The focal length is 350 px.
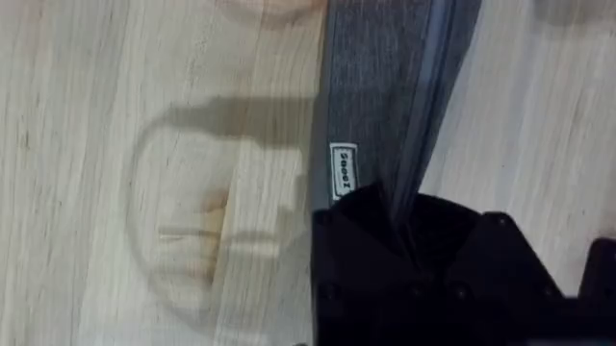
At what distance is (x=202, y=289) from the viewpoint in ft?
0.866

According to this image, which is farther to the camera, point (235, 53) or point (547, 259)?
point (547, 259)

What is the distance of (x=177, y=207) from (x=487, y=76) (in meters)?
0.253

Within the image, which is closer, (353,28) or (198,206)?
(353,28)

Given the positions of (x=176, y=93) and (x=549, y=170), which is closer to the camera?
(x=176, y=93)

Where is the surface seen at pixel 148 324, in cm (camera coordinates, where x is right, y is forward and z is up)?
(-11.7, 26.3, -11.1)

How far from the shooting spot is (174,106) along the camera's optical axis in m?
0.254

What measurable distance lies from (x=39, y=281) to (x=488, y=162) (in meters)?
0.348

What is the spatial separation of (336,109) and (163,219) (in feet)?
0.492

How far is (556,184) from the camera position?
27.6cm

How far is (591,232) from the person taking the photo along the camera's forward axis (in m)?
0.280

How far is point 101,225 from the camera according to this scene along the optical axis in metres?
0.257

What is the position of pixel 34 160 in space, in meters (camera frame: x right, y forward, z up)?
(-0.194, 0.251, 0.011)

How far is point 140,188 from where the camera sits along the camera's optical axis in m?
0.257

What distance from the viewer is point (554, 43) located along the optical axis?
26.9cm

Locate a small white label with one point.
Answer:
[344, 173]

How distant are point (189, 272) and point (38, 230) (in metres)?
0.112

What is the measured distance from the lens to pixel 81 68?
24.9cm
